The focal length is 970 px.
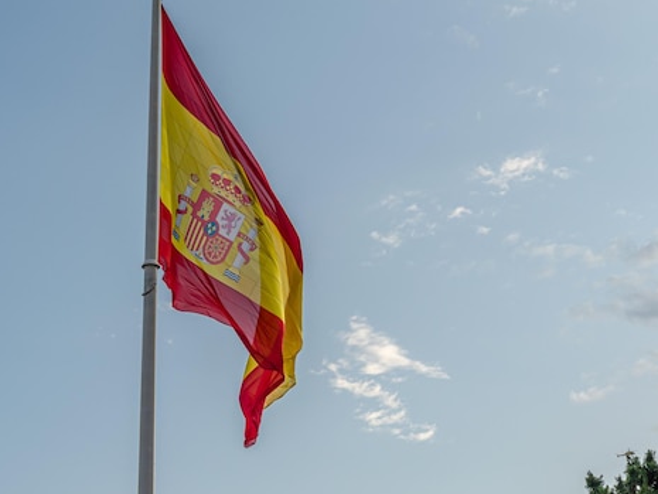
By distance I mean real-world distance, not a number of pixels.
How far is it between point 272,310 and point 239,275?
59 centimetres

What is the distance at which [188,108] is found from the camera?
12.1m

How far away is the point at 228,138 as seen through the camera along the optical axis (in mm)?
12164

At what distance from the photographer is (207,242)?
455 inches

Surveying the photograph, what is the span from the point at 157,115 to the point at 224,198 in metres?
1.30

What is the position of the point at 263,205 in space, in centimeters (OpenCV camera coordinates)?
(-84, -53, 1234)

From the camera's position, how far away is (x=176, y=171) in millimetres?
11756

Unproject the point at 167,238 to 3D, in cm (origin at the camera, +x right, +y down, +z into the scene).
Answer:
(-193, -10, 1150)

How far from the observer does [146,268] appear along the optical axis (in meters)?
10.6

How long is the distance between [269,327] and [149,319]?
176cm

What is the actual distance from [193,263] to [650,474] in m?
27.0

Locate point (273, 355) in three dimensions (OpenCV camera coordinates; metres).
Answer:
(-0.66, 1.30, 11.50)

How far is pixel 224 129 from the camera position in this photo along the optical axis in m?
12.2

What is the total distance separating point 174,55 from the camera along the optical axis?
12362mm

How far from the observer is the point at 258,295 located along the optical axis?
460 inches

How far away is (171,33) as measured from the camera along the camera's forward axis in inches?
489

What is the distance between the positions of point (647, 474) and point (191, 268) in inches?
1058

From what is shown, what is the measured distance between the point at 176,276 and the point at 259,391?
70.4 inches
